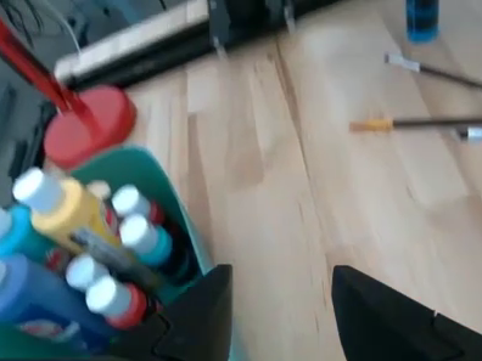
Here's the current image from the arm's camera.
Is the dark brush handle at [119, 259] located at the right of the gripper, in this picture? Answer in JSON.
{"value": false}
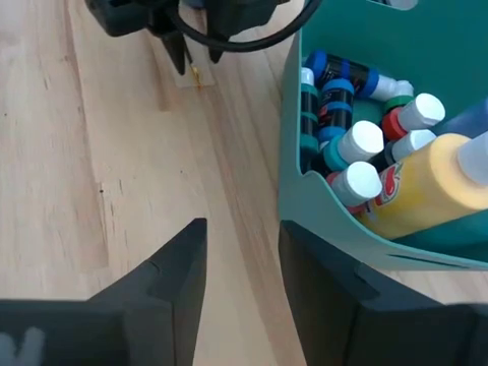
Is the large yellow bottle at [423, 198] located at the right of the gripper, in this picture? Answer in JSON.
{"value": true}
